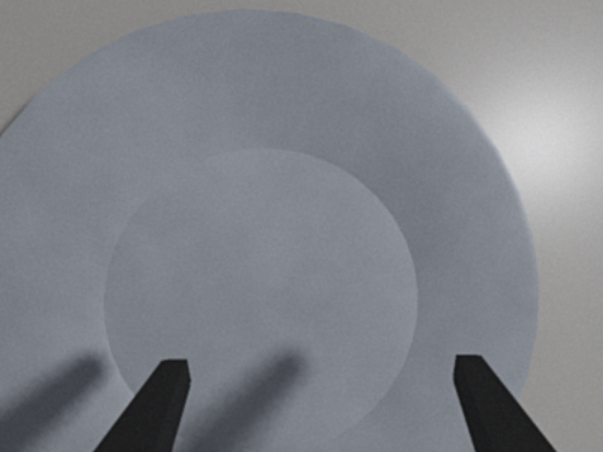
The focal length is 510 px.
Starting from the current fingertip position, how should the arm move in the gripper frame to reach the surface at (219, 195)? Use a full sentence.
The displacement from the fingertips to the surface at (219, 195) in the end-effector frame is 1.4 in left, 0.9 in up and 2.6 in forward.
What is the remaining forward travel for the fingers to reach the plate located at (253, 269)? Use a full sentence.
Ignoring sideways offset, the plate located at (253, 269) is ahead of the fingertips along the gripper's axis by 2.2 in.
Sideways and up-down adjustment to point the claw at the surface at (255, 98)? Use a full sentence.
The horizontal and vertical correction to target the surface at (255, 98) is 0.9 in left and 2.2 in up.
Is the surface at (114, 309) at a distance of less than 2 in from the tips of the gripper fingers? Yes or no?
No
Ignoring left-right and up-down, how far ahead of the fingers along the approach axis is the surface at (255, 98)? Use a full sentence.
Projected onto the approach axis, the distance from the fingertips to the surface at (255, 98) comes to 3.0 in.
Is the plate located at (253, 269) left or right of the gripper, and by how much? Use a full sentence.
Taken left-right from the claw, the plate located at (253, 269) is located 1.0 in left.
